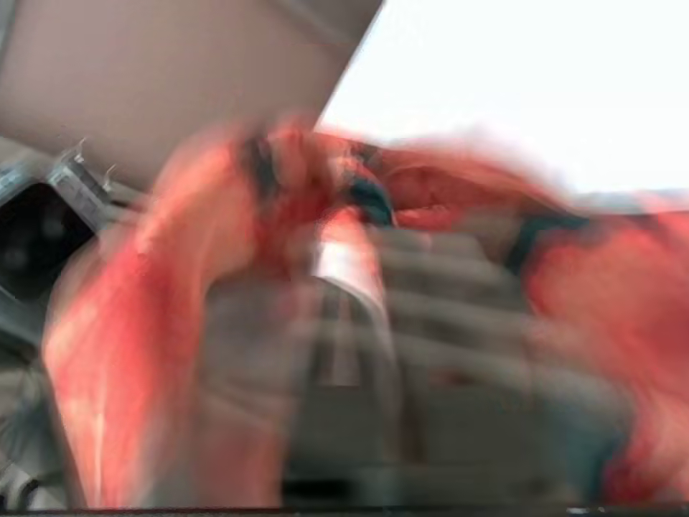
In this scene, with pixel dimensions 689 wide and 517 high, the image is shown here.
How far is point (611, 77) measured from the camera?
0.485 meters

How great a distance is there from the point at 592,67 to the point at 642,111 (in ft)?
0.269

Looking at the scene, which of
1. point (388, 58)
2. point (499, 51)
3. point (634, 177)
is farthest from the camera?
point (388, 58)

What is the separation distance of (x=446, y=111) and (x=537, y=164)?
16.4 cm

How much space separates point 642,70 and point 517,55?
151 millimetres

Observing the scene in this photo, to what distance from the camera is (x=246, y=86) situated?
1394mm

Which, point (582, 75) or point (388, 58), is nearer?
point (582, 75)

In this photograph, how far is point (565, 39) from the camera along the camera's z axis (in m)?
0.536

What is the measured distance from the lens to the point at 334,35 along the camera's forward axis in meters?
1.453

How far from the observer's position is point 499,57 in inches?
23.25

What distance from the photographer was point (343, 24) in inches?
56.88

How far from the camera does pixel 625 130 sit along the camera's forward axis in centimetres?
46.1

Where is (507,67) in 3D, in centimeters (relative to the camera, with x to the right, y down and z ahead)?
(20.1, -23.6, 57.8)

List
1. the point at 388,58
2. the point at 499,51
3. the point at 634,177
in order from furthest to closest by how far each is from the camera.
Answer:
the point at 388,58, the point at 499,51, the point at 634,177

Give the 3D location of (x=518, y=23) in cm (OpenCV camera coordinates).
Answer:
(21.8, -29.6, 58.6)

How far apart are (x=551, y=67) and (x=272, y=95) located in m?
1.076

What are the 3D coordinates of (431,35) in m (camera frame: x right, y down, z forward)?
(0.126, -0.327, 0.682)

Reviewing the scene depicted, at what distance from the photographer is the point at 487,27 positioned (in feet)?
2.023

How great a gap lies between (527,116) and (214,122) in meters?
1.051

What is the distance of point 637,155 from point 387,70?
399 millimetres

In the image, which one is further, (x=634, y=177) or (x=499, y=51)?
(x=499, y=51)

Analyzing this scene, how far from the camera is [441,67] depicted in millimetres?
652
